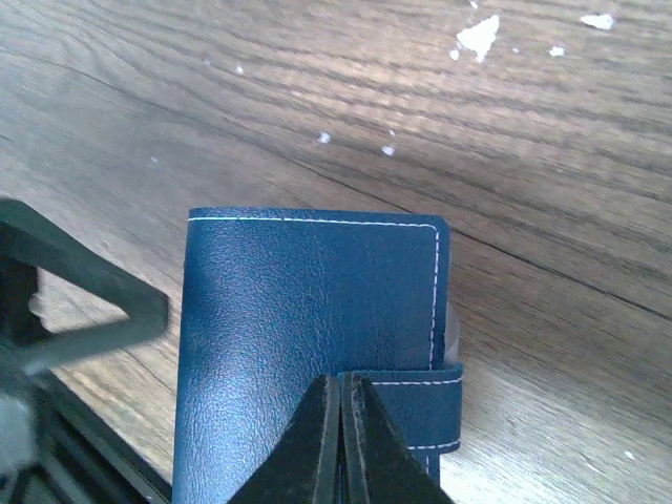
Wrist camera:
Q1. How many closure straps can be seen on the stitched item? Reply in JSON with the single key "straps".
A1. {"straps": 1}

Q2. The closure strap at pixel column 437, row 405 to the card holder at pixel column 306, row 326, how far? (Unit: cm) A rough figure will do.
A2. Around 4 centimetres

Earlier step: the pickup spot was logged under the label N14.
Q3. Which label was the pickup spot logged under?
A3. The pickup spot was logged under the label N14.

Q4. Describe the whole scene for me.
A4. A dark blue, leather-look holder with pale stitching and a strap at its side lies on a worn wooden surface with a few white specks. Dark gripper parts reach into view from the left and the bottom edge.

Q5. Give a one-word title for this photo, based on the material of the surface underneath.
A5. Wood

